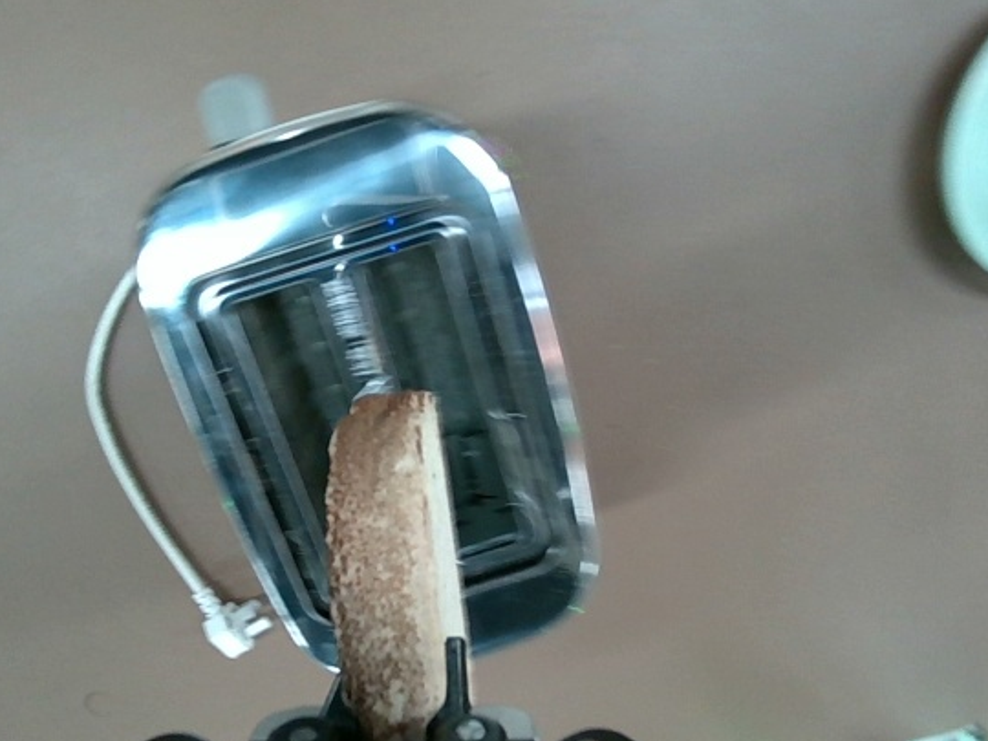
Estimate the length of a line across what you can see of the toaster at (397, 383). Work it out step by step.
Physical size ~ 15.2 cm
Opposite edges: (202, 444), (555, 334)
Apparent size = sqrt((555 - 202)**2 + (444 - 334)**2) = 370 px
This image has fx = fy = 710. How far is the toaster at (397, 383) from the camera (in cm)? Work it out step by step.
Distance from the camera = focal length * physical size / apparent size = 710 * 15.2 / 370 = 29.2 cm
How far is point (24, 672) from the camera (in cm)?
52.2
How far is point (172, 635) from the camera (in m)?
0.522
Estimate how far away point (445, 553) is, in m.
0.155
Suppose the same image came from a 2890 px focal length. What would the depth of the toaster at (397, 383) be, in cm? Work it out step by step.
Distance from the camera = focal length * physical size / apparent size = 2890 * 15.2 / 370 = 118.7 cm
